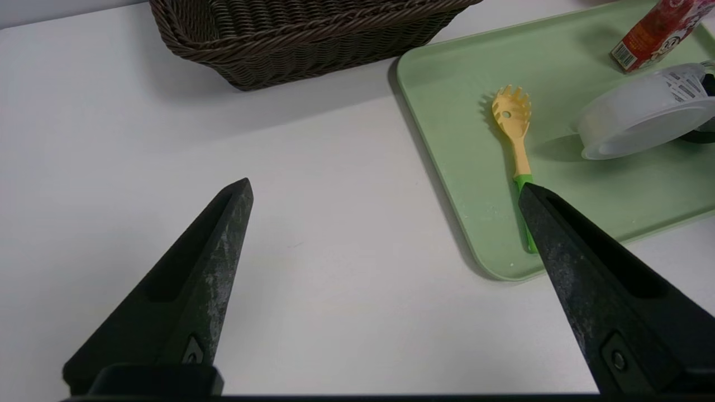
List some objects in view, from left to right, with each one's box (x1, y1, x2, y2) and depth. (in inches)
brown wicker basket: [150, 0, 482, 90], 11.2 in
green tray: [397, 0, 715, 281], 16.3 in
yellow green pasta spoon: [492, 85, 537, 253], 14.8 in
white plastic container: [576, 63, 715, 160], 11.4 in
red box: [611, 0, 715, 73], 14.0 in

